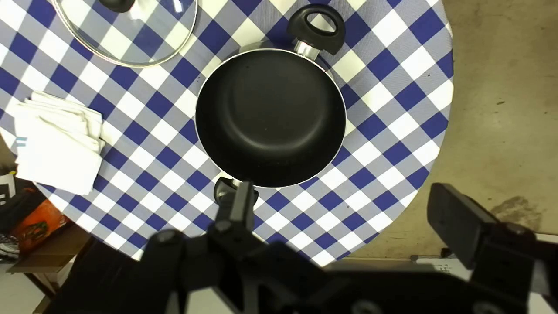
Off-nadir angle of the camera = 30 deg
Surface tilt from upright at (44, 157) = 88 deg
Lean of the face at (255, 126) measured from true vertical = 90 deg
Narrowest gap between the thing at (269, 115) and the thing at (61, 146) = 22.9 cm
